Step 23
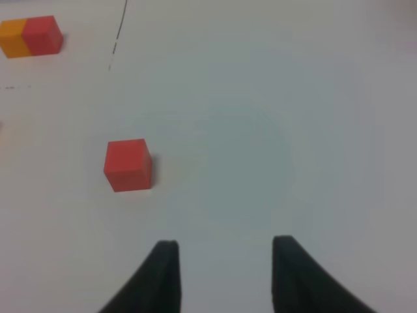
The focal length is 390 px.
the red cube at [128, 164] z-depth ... 14.9 inches.
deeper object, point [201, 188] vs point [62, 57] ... Point [62, 57].
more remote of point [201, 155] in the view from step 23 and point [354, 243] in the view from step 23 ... Point [201, 155] in the view from step 23.
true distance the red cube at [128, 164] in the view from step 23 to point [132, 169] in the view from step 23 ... 0.3 inches.
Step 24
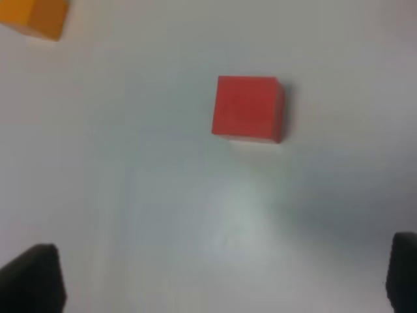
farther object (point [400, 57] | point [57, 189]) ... Point [57, 189].
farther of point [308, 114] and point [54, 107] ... Point [54, 107].
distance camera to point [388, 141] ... 10.1 inches.
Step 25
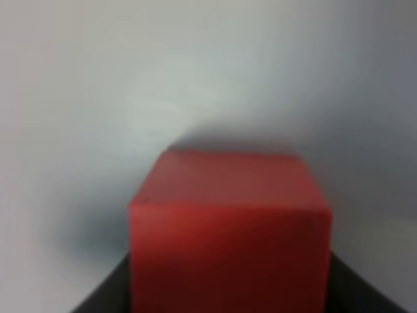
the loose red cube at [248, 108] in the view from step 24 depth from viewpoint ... 10.2 inches.
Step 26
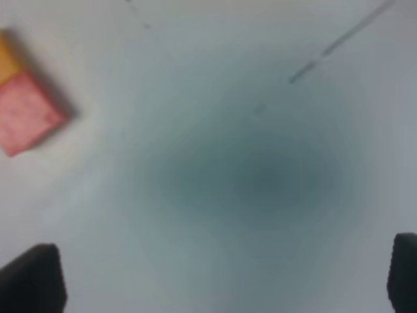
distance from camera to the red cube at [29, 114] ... 10.0 inches.
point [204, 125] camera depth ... 11.6 inches.
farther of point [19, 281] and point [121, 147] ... Point [121, 147].
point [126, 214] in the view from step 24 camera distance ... 12.2 inches.
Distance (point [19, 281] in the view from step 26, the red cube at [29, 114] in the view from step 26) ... 7.2 inches.
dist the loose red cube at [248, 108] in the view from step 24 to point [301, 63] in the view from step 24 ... 2.2 inches.
